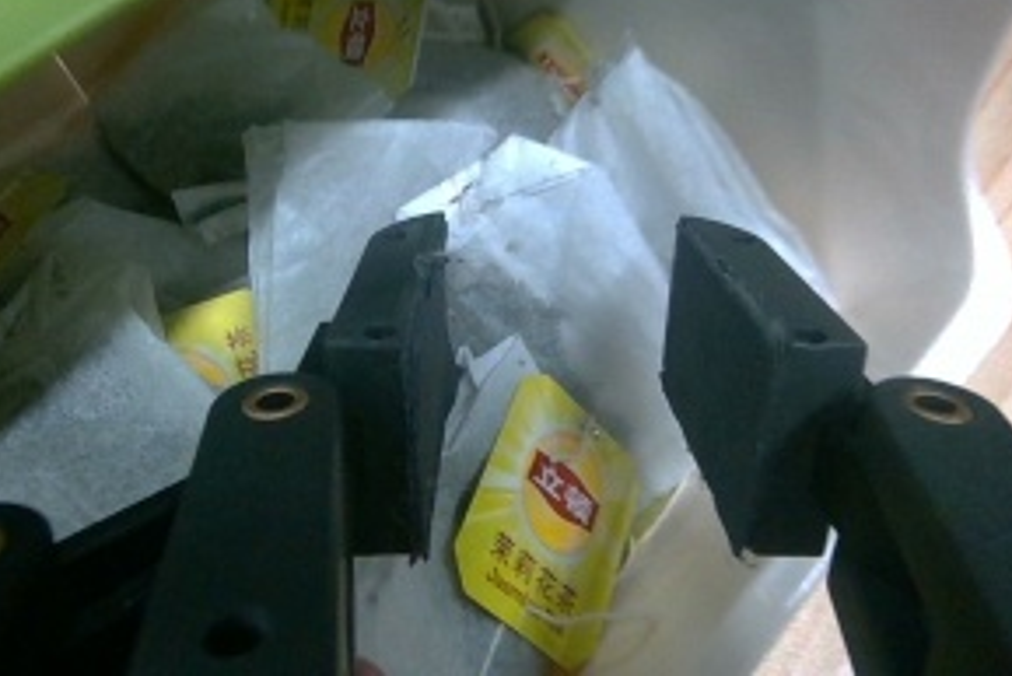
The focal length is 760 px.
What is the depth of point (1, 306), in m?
0.115
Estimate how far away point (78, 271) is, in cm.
11.3
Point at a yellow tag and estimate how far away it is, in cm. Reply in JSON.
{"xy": [537, 544], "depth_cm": 9.7}
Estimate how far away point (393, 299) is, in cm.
7.8
